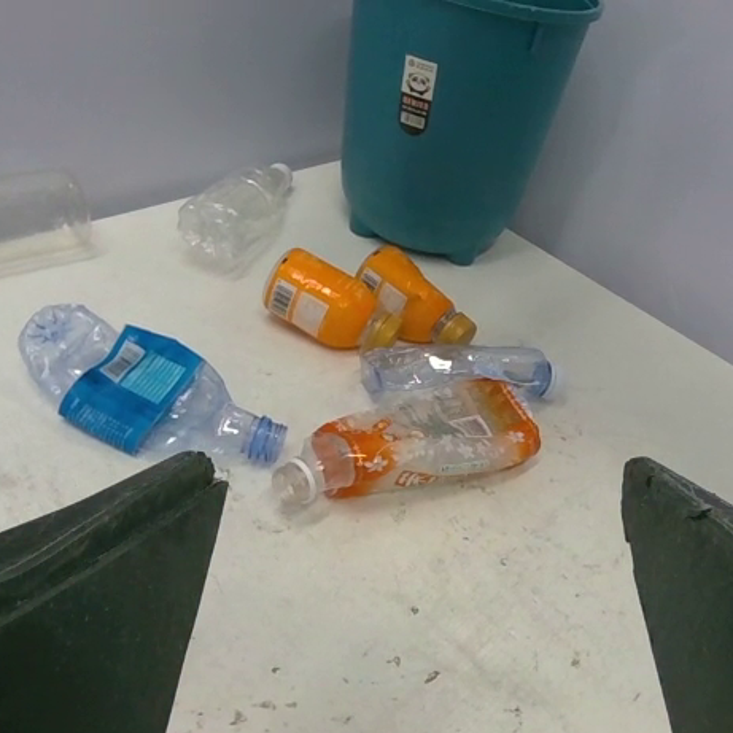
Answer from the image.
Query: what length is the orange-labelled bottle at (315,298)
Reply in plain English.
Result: Best guess, 0.119 m.
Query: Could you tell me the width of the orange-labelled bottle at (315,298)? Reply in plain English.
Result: 0.060 m or so.
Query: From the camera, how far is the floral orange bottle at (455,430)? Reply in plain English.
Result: Roughly 0.522 m from the viewpoint.
